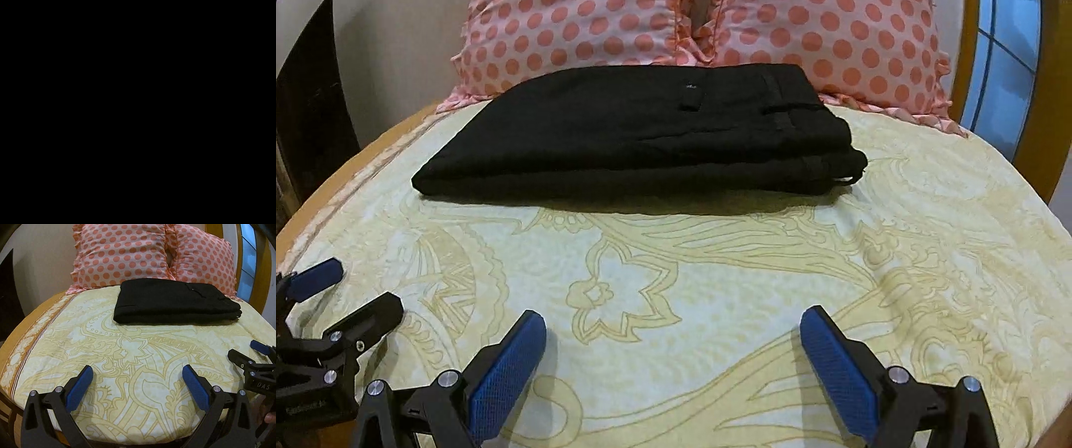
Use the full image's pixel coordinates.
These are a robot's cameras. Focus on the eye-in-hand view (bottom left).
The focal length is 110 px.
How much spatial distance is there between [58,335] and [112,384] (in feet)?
0.49

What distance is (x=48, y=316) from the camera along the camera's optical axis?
24.2cm

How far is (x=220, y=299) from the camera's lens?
0.23 metres

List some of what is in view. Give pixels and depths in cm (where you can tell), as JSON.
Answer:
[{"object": "yellow patterned bedsheet", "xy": [131, 355], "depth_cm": 13.3}, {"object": "black pants", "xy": [175, 303]}]

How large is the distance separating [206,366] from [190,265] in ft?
1.54

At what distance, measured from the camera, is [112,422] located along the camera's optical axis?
7.1 centimetres

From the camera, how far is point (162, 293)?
249mm

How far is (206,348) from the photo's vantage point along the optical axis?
0.14 meters

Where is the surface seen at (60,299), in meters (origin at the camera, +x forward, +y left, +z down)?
(0.350, 0.325, -0.154)

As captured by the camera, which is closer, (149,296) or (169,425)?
(169,425)

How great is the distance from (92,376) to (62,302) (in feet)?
1.16

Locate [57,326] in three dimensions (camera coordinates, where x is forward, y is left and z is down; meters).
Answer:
(0.188, 0.176, -0.021)

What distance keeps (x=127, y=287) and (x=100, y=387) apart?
0.25 m

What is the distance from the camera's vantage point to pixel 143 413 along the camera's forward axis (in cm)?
7.9

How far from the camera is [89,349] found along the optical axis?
141 mm

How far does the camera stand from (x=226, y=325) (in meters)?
0.19

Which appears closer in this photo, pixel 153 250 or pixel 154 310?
pixel 154 310

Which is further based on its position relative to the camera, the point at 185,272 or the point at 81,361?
the point at 185,272
